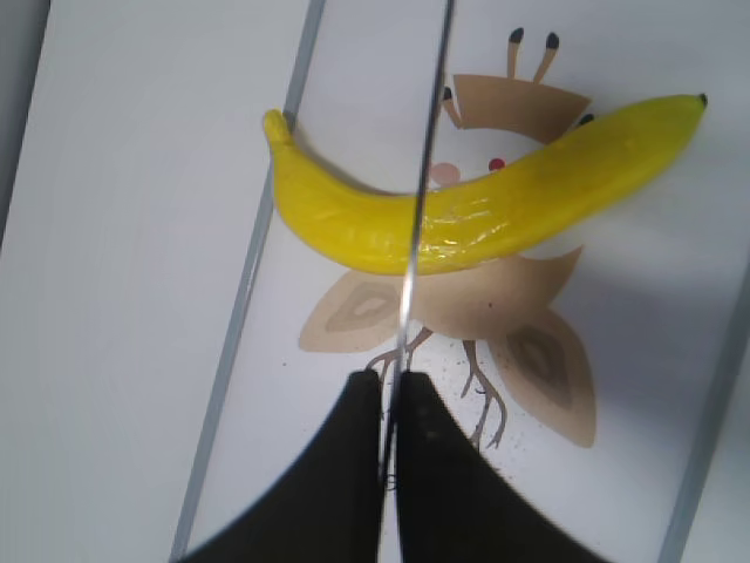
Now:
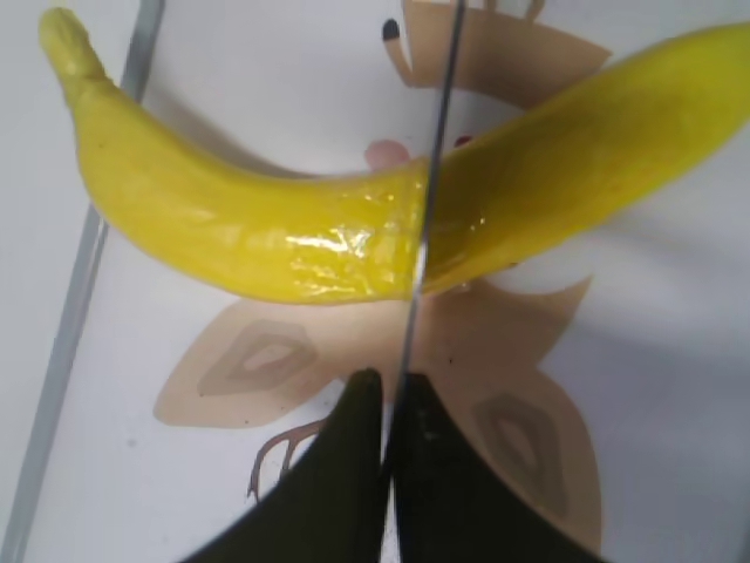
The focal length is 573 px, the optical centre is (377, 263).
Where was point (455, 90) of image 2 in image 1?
[489, 130]
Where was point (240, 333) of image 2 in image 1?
[353, 290]
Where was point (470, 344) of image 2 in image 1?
[502, 293]
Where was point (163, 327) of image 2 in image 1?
[304, 288]
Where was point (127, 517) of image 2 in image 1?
[280, 413]
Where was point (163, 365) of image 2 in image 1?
[304, 312]
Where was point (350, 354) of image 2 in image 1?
[424, 302]
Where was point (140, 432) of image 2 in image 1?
[289, 356]
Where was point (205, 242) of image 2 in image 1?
[336, 226]
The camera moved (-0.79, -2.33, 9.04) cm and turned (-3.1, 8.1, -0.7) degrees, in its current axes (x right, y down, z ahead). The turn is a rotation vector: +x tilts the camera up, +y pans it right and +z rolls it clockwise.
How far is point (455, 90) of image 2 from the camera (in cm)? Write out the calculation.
Same point in image 1: (489, 130)
Lens distortion: small
Without the rotation = (489, 130) rotated by (3.1, -8.1, 0.7) degrees = (409, 100)
Parallax in x = 409 − 455 = -46 px
Pixels from centre = 409 − 377 = 32 px
Depth = (focal length × move right − pixels from centre × move ahead) ÷ parallax = (573 × (-0.79) − 32 × 9.04) ÷ (-46) = (-452.67 − 289.28) ÷ (-46) = -741.95 ÷ (-46) = 16.1 cm
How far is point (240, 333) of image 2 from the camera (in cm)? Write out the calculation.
Same point in image 1: (353, 290)
Lens distortion: small
Without the rotation = (353, 290) rotated by (3.1, -8.1, 0.7) degrees = (271, 258)
Parallax in y = 258 − 333 = -75 px
Pixels from centre = 258 − 263 = -5 px
Depth = (focal length × move down − pixels from centre × move ahead) ÷ parallax = (573 × (-2.33) − (-5) × 9.04) ÷ (-75) = (-1335.09 − (-45.2)) ÷ (-75) = -1289.89 ÷ (-75) = 17.2 cm
